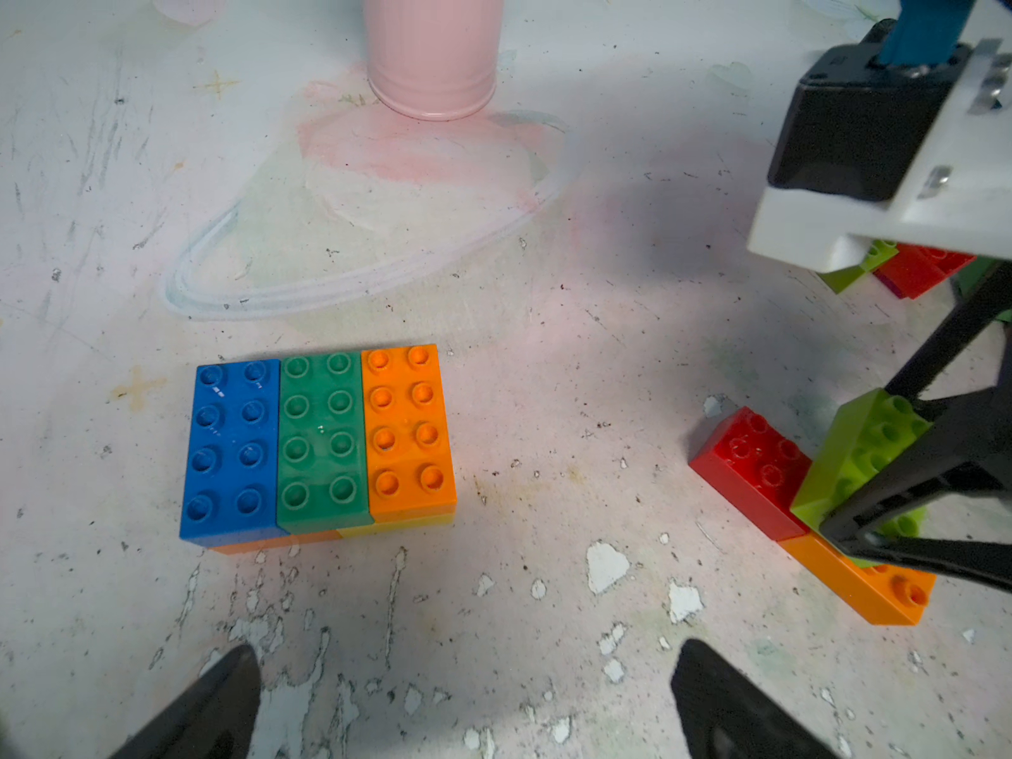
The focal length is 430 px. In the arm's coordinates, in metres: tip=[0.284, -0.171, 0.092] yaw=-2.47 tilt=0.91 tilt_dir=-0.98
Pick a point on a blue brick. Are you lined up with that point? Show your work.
Blue brick: at (232, 446)
Going straight down, the gripper lands at: (447, 635)
Gap right in the picture ≈ -0.083 m
Gap up in the picture ≈ 0.060 m
Picture right, in the arm's axes = (cos(yaw), sin(yaw)) = (cos(-2.47), sin(-2.47)) = (-0.783, -0.622)
Picture up, in the arm's axes = (-sin(yaw), cos(yaw)) = (0.622, -0.783)
Move = gap right × picture right + gap up × picture up = -0.083 × (-0.783, -0.622) + 0.060 × (0.622, -0.783) = (0.102, 0.005) m
New position = tip + move = (0.284, -0.171) + (0.102, 0.005) = (0.386, -0.166) m
Length of the move = √(0.102² + 0.005²) = 0.102 m
Lined up (within 0.02 m)? 0.102 ≥ 0.02, so no
